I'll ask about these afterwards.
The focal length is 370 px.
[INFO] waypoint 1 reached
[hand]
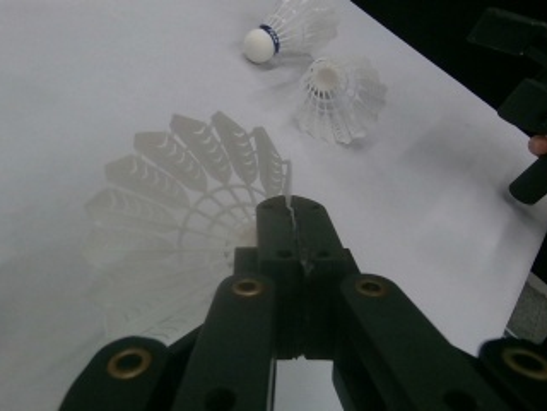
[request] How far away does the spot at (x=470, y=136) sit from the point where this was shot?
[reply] about 37.3 cm
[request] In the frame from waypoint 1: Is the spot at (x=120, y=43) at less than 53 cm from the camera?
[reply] yes
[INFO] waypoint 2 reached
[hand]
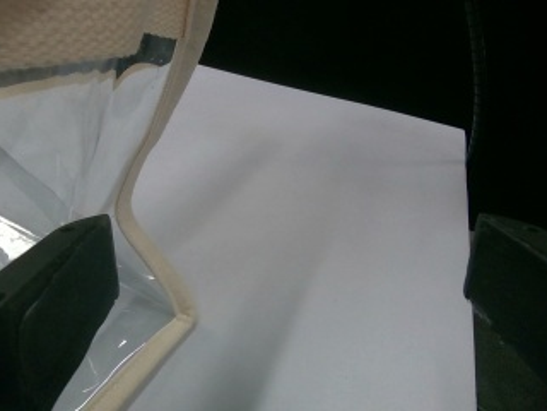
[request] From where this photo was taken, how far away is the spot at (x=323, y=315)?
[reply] about 21.2 cm
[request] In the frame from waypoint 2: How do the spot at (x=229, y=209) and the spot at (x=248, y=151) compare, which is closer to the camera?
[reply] the spot at (x=229, y=209)
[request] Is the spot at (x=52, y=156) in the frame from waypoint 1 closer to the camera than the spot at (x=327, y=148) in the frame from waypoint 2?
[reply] yes
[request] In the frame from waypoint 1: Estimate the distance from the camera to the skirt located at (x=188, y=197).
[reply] about 16.1 cm
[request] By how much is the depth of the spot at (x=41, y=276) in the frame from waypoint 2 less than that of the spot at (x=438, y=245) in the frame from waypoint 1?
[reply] 19.1 cm
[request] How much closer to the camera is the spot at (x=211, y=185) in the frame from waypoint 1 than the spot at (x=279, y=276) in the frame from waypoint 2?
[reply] 7.1 cm
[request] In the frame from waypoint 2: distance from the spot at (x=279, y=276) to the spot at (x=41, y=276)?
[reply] about 18.0 cm
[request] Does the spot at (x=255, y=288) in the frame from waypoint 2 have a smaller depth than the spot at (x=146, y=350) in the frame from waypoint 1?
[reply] no
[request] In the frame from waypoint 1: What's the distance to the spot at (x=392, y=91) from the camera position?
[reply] about 37.1 cm
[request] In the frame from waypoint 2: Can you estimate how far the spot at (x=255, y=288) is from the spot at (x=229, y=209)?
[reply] about 8.5 cm
